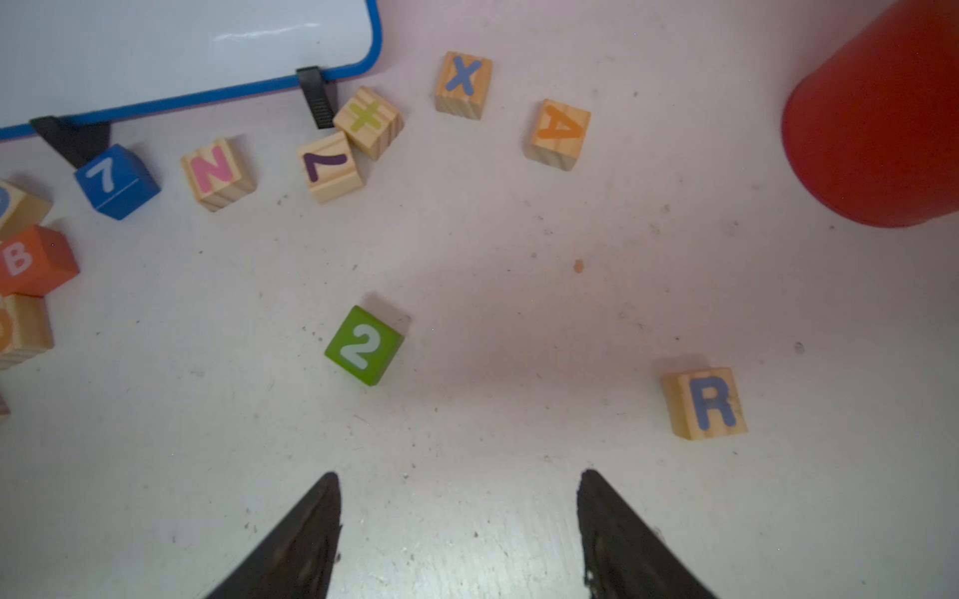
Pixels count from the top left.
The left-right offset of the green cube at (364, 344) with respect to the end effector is 6 centimeters left.
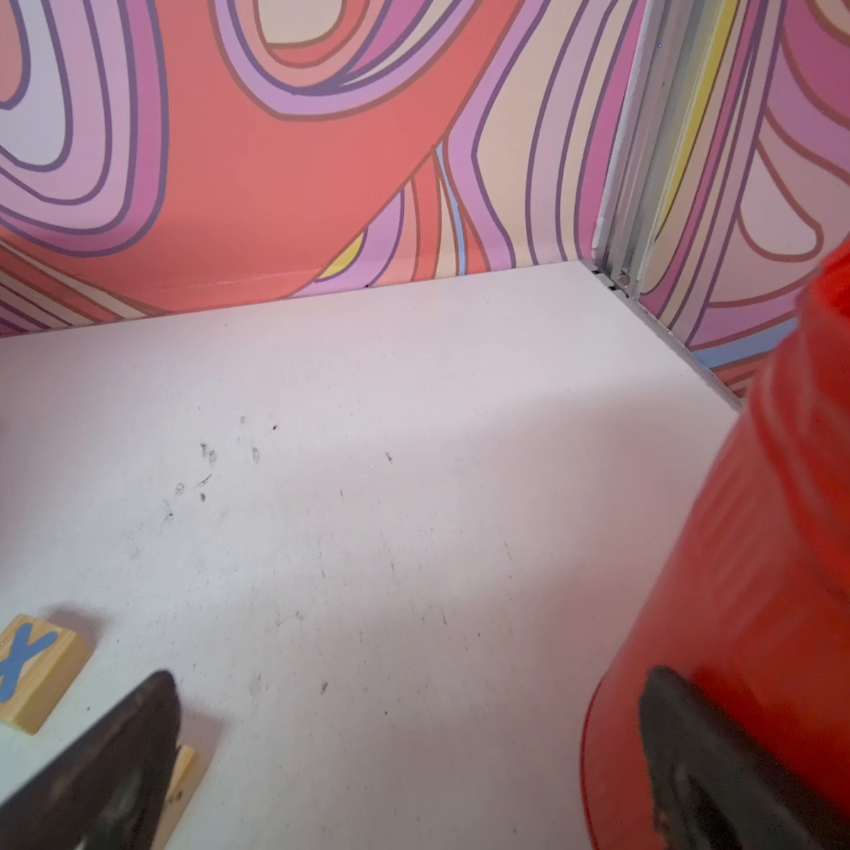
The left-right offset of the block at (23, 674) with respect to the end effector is 15 centimeters left.
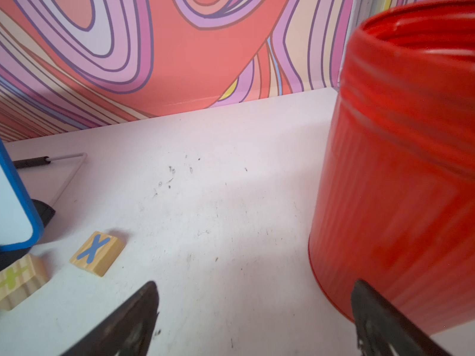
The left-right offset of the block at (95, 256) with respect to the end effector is 15 centimeters left.
